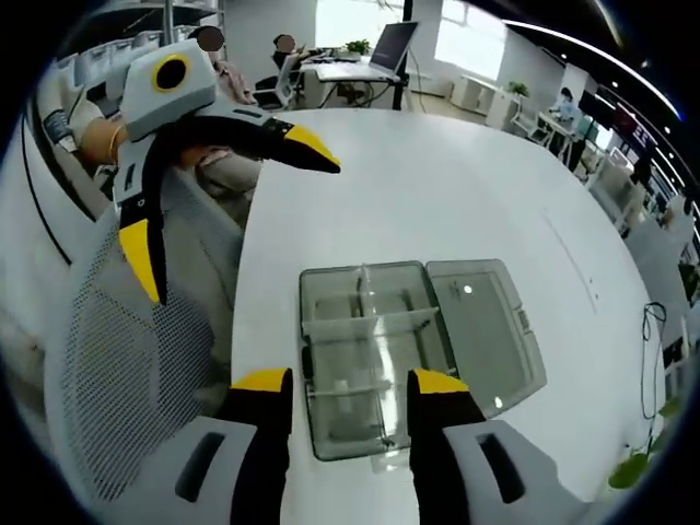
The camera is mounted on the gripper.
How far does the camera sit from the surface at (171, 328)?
171 mm
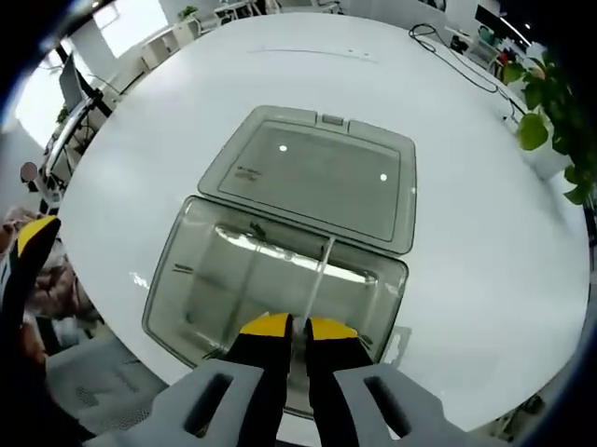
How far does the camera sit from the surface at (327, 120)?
165 mm
